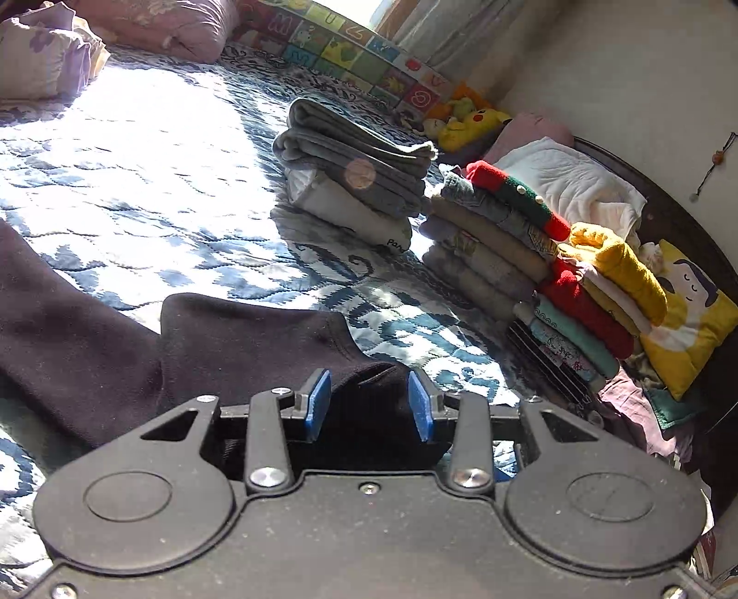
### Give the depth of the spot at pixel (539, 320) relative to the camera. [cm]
Seen from the camera, the spot at pixel (539, 320) lies at a depth of 49.6 cm.

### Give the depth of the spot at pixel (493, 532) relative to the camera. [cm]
Seen from the camera, the spot at pixel (493, 532) lies at a depth of 4.4 cm.

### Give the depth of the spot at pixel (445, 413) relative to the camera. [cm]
Seen from the camera, the spot at pixel (445, 413) lies at a depth of 9.7 cm.

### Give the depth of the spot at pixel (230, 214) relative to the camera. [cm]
Seen from the camera, the spot at pixel (230, 214) lies at a depth of 38.1 cm.

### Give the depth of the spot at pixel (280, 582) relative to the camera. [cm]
Seen from the camera, the spot at pixel (280, 582) lies at a depth of 3.5 cm.

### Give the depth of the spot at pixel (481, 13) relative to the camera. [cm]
Seen from the camera, the spot at pixel (481, 13) lies at a depth of 127.4 cm.

